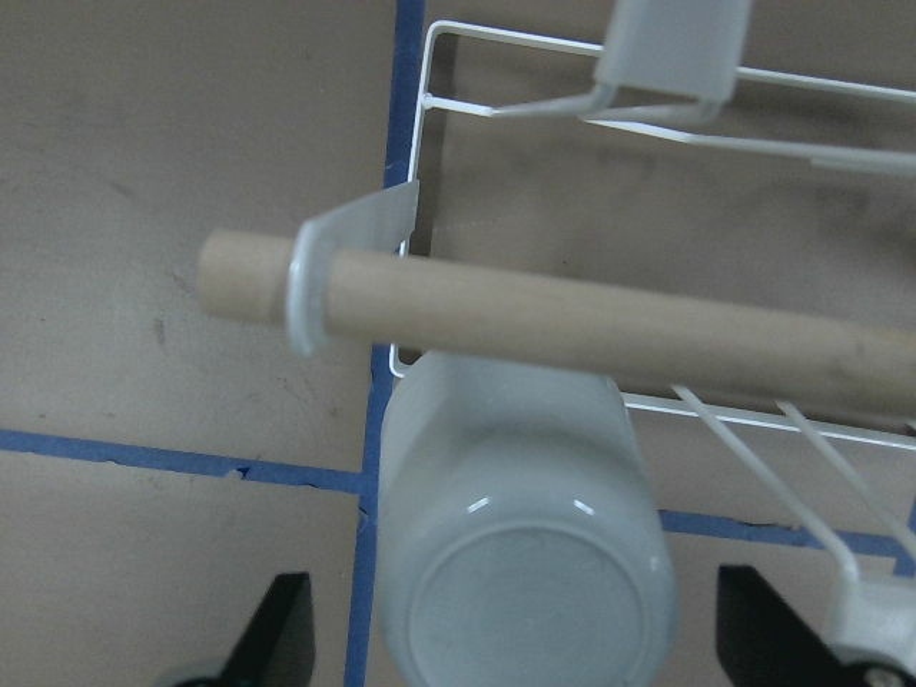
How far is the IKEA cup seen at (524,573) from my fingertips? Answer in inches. 1.7 inches
